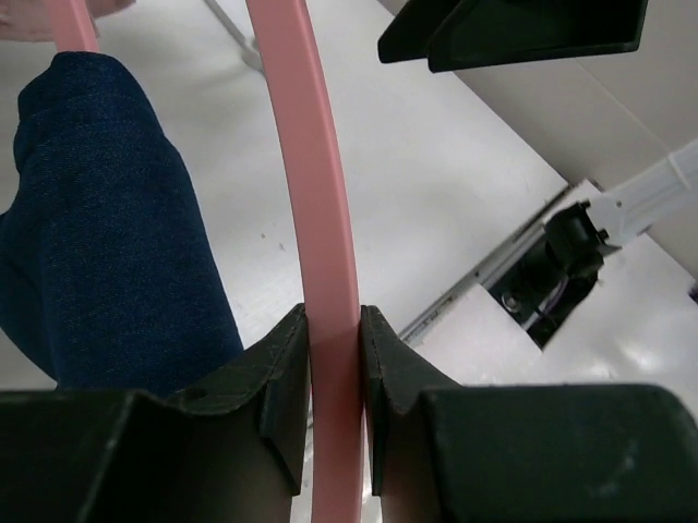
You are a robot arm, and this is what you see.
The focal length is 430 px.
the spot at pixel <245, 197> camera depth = 57.0 centimeters
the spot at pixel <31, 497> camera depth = 2.9 centimeters
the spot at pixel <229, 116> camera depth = 62.7 centimeters
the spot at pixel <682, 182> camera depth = 45.9 centimeters
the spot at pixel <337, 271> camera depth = 11.8 centimeters
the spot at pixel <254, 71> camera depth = 68.7 centimeters
